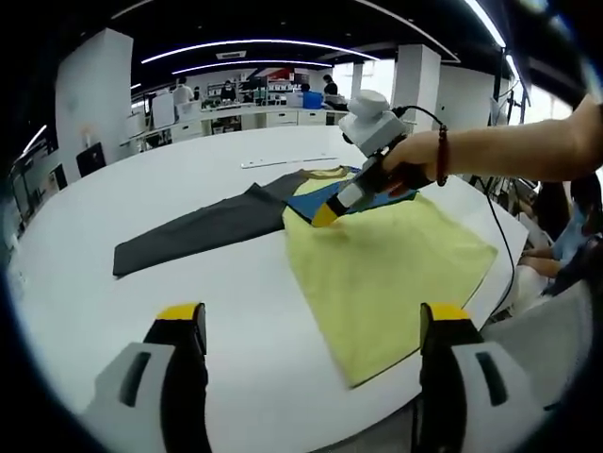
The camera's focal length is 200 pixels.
Can you tell how far the spot at pixel (350, 235) is from the camera?

11.7 inches

camera to the spot at pixel (238, 382) distance pls

5.0 inches

the depth at the spot at pixel (423, 121)?

136.5 inches

Which is at a greater distance from the camera, the spot at pixel (382, 340) or the spot at pixel (425, 121)?

The spot at pixel (425, 121)

Distance, the spot at pixel (350, 235) to the spot at pixel (425, 121)?

182.3 inches

